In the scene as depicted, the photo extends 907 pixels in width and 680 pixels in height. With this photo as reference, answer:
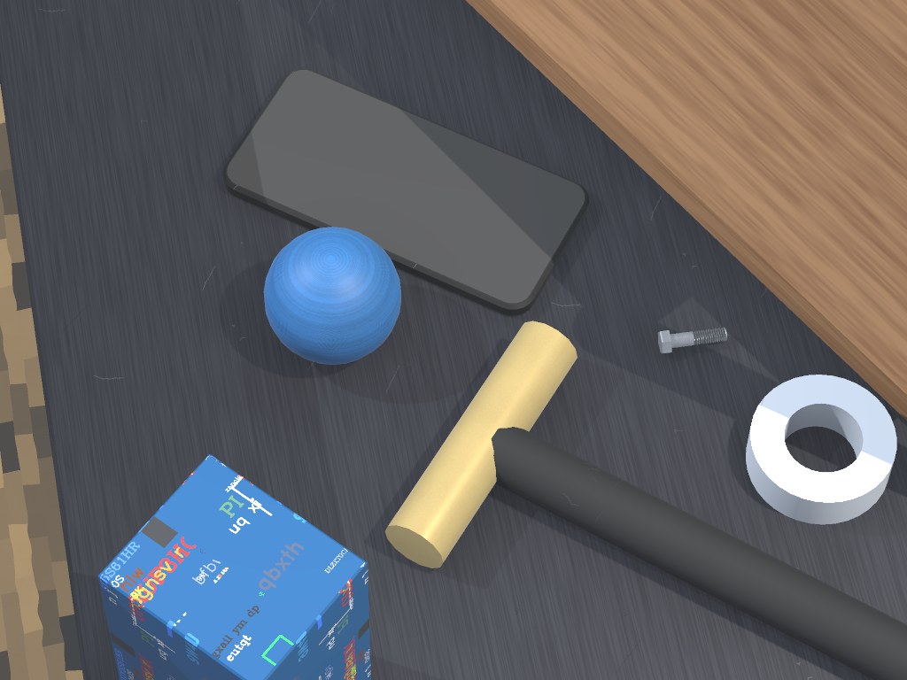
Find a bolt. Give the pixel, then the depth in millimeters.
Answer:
(689, 338), 1203 millimeters

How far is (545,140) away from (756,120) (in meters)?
0.093

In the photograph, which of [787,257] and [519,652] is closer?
[519,652]

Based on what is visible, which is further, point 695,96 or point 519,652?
point 695,96

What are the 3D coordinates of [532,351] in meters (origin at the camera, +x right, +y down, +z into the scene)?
(0.032, 0.005, 1.177)

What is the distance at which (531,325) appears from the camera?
3.890 feet

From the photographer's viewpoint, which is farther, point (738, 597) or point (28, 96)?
point (28, 96)

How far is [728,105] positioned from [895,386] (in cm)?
15.3

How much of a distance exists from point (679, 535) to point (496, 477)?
79 mm

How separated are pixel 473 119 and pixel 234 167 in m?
0.109

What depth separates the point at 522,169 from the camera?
124.5 cm

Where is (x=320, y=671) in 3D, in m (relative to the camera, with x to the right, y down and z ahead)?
(-0.048, 0.120, 1.041)

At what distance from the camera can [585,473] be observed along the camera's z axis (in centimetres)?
114.9

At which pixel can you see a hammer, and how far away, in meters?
[621,514], 1.141 meters

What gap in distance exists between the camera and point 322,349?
3.837ft

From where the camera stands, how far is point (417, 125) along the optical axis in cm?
125.7

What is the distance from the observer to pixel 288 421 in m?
1.189

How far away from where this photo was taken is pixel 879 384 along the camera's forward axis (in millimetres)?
1194

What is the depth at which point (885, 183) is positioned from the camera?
1.233 m
